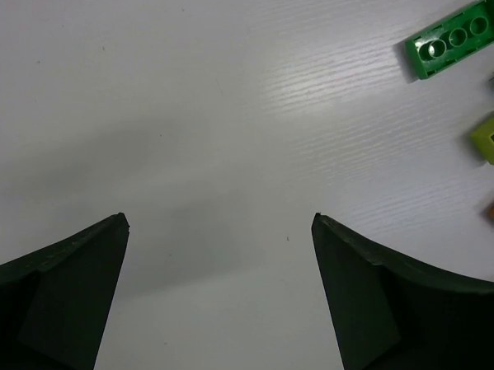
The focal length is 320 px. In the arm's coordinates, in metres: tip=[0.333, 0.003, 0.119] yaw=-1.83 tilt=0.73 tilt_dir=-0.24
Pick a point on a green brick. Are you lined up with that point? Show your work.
Green brick: at (462, 34)
Spot straight below the gripper: (226, 185)
Error right in the image ≈ 0.172 m
Error up in the image ≈ 0.112 m
Image right, in the arm's axes = (cos(yaw), sin(yaw)) = (cos(-1.83), sin(-1.83)) = (-0.256, -0.967)
Image up, in the arm's axes = (-sin(yaw), cos(yaw)) = (0.967, -0.256)
Move = error right × image right + error up × image up = 0.172 × (-0.256, -0.967) + 0.112 × (0.967, -0.256) = (0.064, -0.195) m
Target = tip + move = (0.333, 0.003) + (0.064, -0.195) = (0.397, -0.192) m
Length of the move = √(0.064² + (-0.195)²) = 0.205 m
Lined up (within 0.02 m)? 0.205 ≥ 0.02, so no
